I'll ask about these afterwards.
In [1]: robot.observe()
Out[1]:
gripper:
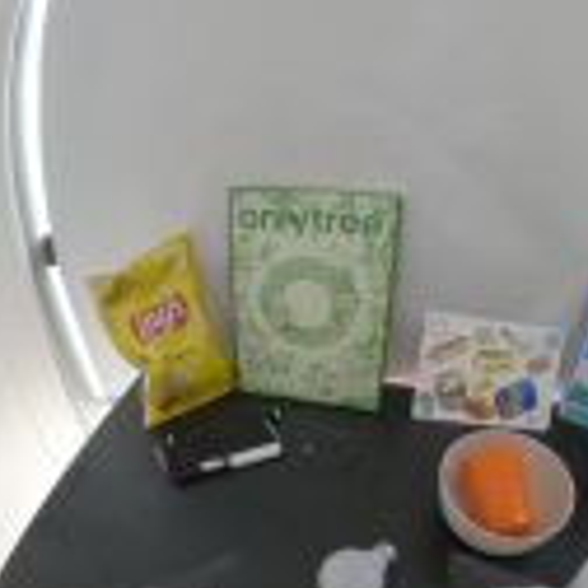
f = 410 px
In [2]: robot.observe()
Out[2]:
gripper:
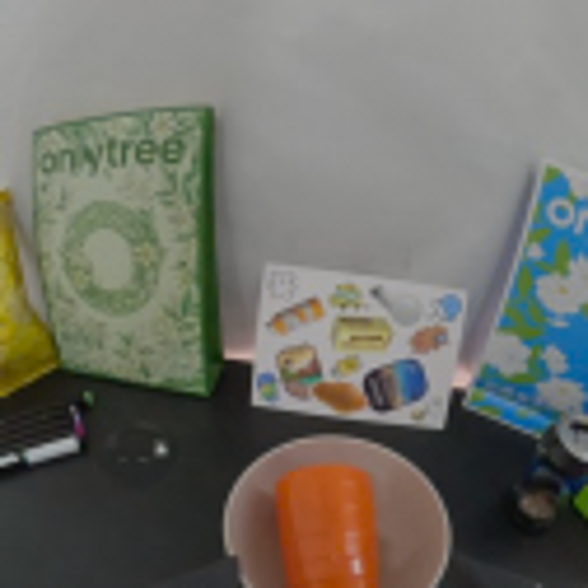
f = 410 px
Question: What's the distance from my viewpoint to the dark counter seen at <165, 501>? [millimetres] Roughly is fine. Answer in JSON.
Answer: {"value_mm": 312}

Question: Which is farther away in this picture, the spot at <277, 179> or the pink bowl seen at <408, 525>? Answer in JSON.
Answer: {"value": "spot at <277, 179>"}

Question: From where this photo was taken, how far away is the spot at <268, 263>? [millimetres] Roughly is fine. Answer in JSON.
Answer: {"value_mm": 409}

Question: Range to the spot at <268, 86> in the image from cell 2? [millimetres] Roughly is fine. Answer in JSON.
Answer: {"value_mm": 315}

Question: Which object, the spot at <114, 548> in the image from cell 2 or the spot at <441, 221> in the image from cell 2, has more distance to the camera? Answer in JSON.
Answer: {"value": "spot at <441, 221> in the image from cell 2"}

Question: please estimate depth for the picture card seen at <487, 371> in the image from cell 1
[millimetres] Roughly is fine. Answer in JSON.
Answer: {"value_mm": 502}

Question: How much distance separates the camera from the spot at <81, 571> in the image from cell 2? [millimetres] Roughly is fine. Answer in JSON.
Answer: {"value_mm": 241}

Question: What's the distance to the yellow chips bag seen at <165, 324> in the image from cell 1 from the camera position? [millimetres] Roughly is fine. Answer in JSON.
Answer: {"value_mm": 527}

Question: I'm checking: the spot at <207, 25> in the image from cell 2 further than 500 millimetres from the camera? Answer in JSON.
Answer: {"value": false}

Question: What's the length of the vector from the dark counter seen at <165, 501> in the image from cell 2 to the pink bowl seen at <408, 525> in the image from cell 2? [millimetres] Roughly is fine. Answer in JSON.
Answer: {"value_mm": 208}

